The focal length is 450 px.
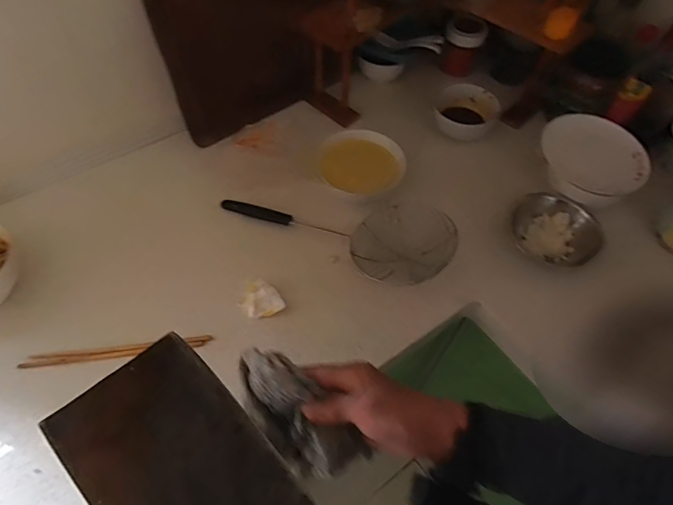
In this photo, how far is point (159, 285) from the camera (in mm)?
683

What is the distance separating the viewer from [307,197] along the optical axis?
2.342 feet

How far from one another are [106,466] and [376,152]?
60.3 centimetres

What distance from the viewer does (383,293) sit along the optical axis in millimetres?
650

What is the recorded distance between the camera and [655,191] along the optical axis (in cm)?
67.4

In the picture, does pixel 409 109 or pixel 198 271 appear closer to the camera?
pixel 198 271

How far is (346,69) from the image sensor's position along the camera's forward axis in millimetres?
807

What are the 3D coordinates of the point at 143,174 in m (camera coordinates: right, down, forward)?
(-0.352, -0.143, 0.815)

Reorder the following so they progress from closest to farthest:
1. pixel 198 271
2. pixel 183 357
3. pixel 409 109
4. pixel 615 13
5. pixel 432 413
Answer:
pixel 183 357 < pixel 432 413 < pixel 198 271 < pixel 615 13 < pixel 409 109

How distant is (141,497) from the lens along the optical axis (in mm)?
296

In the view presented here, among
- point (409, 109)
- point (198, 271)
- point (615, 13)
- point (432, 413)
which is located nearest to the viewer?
point (432, 413)

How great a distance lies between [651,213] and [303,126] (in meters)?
0.572

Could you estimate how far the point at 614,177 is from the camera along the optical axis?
27.95 inches

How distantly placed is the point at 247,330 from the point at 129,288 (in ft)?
0.678

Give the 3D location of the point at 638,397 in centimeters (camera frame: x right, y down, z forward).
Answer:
(39.3, 18.9, 57.9)

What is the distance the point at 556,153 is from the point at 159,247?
2.187ft

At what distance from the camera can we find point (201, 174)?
30.97 inches

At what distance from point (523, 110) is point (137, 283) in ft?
2.465

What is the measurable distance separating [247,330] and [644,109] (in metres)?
0.760

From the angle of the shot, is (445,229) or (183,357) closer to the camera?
(183,357)

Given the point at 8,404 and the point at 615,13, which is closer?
the point at 8,404

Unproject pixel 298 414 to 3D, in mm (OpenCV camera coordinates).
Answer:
(-34, 145, 397)

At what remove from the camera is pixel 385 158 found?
2.487 ft
